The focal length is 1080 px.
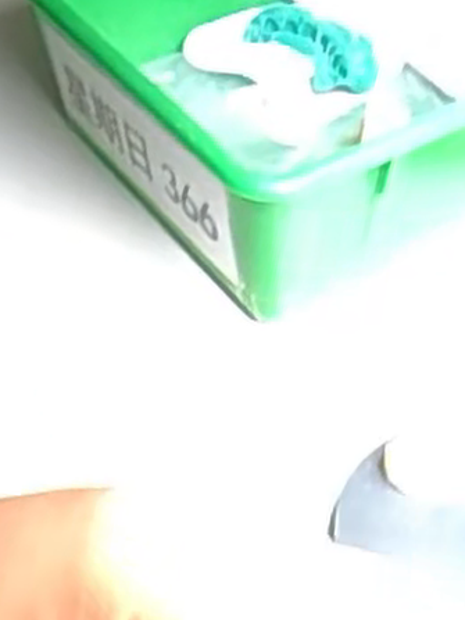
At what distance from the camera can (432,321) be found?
314 millimetres

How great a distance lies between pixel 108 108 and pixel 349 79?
0.302 feet

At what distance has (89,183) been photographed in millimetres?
373

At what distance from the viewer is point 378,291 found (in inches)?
12.72

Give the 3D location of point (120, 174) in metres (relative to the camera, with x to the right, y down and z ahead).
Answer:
(-0.038, -0.046, 0.358)

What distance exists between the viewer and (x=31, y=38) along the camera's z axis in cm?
40.7

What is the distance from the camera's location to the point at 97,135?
1.162 ft

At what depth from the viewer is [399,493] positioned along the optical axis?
26.6 cm

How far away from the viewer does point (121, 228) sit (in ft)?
1.179

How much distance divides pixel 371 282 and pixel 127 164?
3.39 inches

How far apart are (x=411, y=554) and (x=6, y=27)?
10.67 inches

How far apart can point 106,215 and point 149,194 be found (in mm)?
29

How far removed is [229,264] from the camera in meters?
0.309

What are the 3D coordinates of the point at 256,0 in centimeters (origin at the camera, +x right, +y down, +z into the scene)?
(0.8, -11.3, 39.6)

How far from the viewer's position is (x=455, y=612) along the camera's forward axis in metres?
0.247

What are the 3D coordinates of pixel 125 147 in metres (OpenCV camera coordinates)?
(-0.034, -0.051, 0.337)

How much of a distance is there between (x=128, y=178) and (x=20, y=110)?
0.078m
